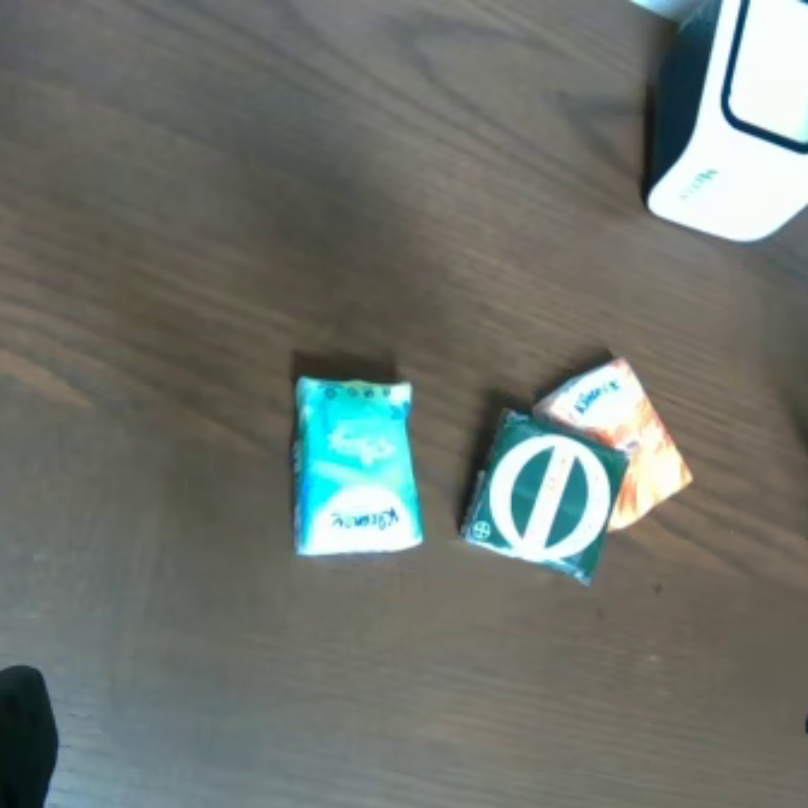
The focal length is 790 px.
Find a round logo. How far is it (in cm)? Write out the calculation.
Location: (572, 459)
Endpoints: (531, 441), (569, 555)
Span in the image = √((569 - 531)² + (555 - 441)²) = 120 px
Physical span ≈ 5.5 cm
Distance = focal length × physical span / span in the image = 790 × 5.5 / 120 = 36.2 cm
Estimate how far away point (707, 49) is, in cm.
41.7
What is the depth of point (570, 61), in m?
0.47
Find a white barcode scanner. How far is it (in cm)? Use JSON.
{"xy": [744, 119], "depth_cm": 41.5}
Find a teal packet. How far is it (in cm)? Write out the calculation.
Location: (353, 466)
Endpoints: (358, 382), (358, 551)
Span in the image = 551 - 382 = 169 px
Physical span ≈ 7.2 cm
Distance = focal length × physical span / span in the image = 790 × 7.2 / 169 = 33.7 cm
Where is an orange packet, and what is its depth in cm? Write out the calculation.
Location: (599, 406)
Endpoints: (577, 379), (655, 504)
Span in the image = √((655 - 577)² + (504 - 379)²) = 147 px
Physical span ≈ 7.3 cm
Distance = focal length × physical span / span in the image = 790 × 7.3 / 147 = 39.2 cm
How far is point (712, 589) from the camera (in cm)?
42.1
